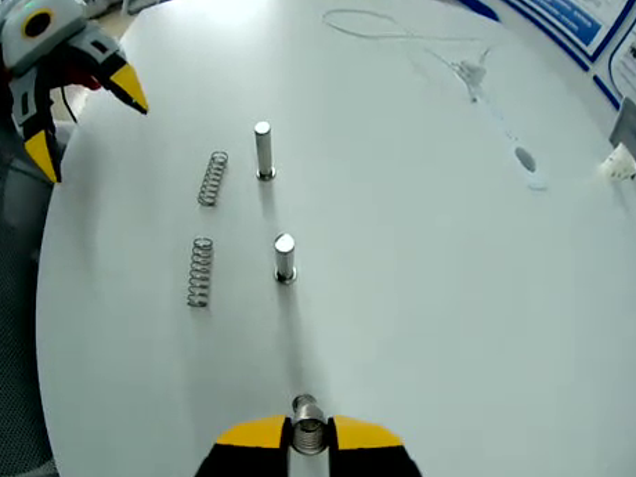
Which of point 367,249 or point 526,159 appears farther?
point 526,159

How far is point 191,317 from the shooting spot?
0.194 metres

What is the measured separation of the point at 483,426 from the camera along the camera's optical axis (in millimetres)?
175

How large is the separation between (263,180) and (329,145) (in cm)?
7.5

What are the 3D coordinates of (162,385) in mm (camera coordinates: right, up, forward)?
(-114, -103, 170)

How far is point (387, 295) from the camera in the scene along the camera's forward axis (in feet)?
0.708

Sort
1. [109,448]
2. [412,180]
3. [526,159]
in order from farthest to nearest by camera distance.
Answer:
1. [526,159]
2. [412,180]
3. [109,448]

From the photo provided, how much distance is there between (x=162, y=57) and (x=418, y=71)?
0.384 metres

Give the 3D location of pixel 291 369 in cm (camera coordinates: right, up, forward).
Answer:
(-1.9, -9.0, 18.6)

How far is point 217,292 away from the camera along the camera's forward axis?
0.670ft

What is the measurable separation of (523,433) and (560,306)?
0.142 metres

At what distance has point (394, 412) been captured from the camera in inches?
7.01

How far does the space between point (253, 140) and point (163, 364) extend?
8.42 inches

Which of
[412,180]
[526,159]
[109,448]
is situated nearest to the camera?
[109,448]

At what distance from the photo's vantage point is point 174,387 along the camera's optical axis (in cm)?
17.1

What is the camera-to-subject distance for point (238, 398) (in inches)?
6.82

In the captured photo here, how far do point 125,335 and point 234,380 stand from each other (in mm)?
96

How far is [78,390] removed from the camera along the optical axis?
0.155 m

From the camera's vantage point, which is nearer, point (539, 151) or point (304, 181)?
point (304, 181)

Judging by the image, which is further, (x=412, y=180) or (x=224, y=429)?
(x=412, y=180)

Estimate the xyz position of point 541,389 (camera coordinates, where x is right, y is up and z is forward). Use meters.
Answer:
(0.219, -0.134, 0.191)

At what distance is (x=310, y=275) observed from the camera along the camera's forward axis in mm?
217

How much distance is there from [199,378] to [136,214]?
154 millimetres
